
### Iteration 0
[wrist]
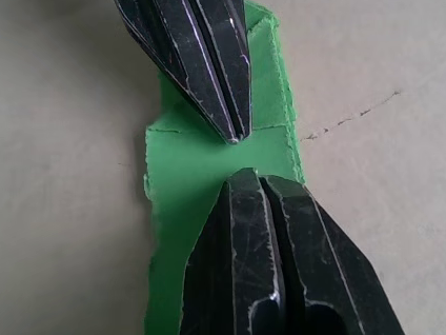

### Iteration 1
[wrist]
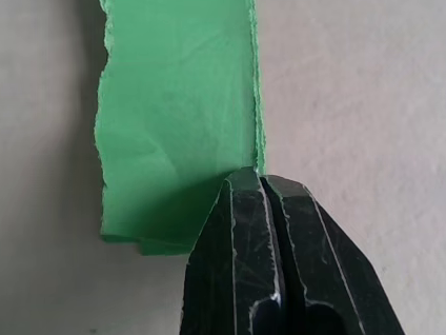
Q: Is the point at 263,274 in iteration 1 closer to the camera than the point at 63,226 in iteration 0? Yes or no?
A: yes

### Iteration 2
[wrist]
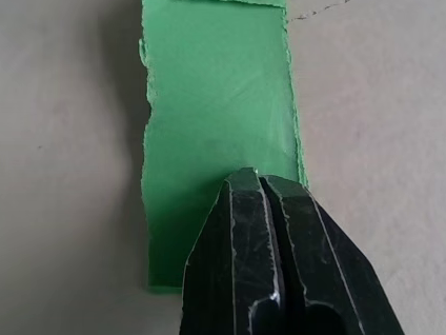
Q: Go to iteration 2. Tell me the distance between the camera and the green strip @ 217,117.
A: 10.4cm
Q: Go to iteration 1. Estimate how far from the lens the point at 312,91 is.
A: 10.7cm
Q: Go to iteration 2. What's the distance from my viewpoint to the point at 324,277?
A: 6.3cm
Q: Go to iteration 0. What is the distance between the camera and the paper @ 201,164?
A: 10.6cm
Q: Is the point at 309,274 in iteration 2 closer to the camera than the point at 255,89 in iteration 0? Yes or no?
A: yes
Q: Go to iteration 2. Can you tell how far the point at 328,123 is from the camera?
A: 10.8cm
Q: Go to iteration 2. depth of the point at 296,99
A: 10.9cm
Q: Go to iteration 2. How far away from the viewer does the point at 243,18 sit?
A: 10.9cm
